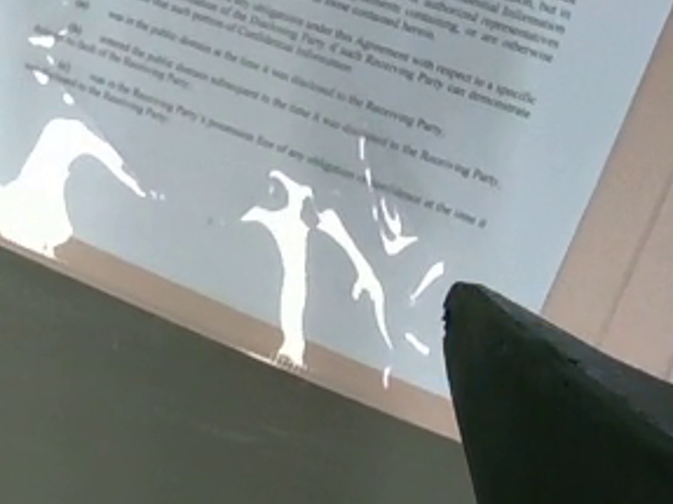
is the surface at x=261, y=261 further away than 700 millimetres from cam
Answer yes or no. No.
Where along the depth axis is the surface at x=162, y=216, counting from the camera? I'd say 306 millimetres.
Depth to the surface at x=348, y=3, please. Looks like 280 millimetres.
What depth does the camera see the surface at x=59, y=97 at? Maybe 303 millimetres.
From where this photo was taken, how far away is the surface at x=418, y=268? 295 millimetres, roughly.
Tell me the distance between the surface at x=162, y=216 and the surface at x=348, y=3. Close to 93 millimetres.
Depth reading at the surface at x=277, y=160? It's 295 millimetres away.
